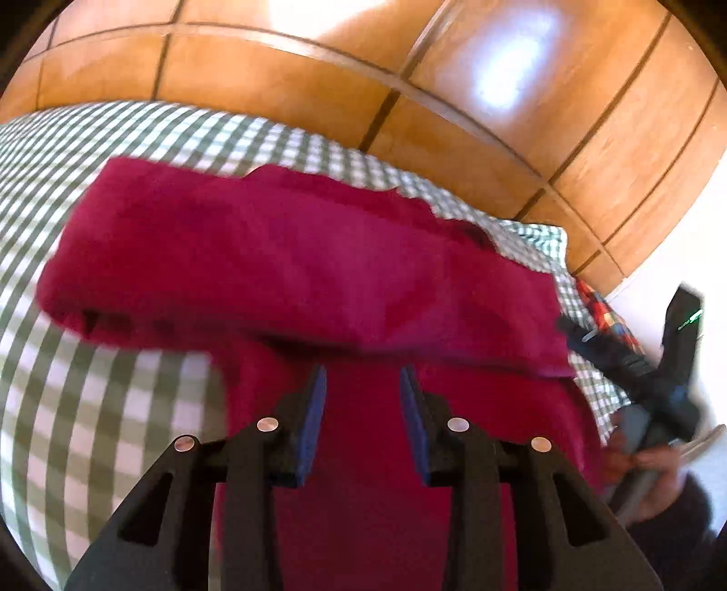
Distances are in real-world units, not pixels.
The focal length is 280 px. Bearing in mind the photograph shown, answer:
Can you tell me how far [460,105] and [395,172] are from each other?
0.16 meters

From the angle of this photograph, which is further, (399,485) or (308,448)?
(399,485)

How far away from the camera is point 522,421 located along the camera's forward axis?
0.18 metres

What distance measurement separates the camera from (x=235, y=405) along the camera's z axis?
0.370ft

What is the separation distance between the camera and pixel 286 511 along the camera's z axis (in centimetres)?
9.3

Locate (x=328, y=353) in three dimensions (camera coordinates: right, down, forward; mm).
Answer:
(-20, 28, 155)

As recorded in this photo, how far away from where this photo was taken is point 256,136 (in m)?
0.27

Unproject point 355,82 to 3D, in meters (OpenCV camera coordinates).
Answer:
(-0.011, -0.300, 0.295)

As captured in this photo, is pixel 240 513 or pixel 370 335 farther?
pixel 370 335

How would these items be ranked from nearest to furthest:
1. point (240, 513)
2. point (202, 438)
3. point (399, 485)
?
point (240, 513)
point (202, 438)
point (399, 485)

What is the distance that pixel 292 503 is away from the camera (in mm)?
97

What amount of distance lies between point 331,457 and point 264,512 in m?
0.08

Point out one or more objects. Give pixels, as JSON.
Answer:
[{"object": "folded crimson garment", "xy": [295, 259]}]

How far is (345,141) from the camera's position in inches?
14.35

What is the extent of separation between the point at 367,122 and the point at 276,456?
1.360 ft

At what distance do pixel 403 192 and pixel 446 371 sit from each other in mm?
241

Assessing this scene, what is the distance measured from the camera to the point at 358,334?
161 mm

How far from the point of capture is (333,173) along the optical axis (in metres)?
0.28
